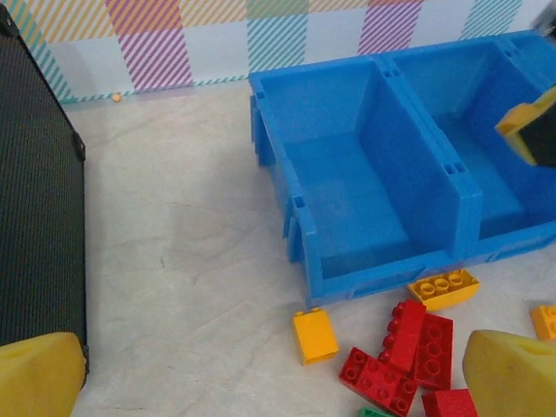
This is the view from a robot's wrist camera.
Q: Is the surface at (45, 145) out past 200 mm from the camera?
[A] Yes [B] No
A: A
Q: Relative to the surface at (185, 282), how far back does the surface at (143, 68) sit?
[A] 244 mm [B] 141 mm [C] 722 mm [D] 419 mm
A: B
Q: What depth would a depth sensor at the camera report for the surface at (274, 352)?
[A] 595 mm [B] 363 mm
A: B
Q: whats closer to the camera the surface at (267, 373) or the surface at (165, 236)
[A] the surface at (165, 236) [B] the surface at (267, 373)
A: B
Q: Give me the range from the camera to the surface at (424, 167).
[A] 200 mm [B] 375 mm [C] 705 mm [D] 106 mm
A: B
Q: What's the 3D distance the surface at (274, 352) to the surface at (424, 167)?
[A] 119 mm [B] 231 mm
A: B
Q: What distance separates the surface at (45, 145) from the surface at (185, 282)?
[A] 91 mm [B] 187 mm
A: B
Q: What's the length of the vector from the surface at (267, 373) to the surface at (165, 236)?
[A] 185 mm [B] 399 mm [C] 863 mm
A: A
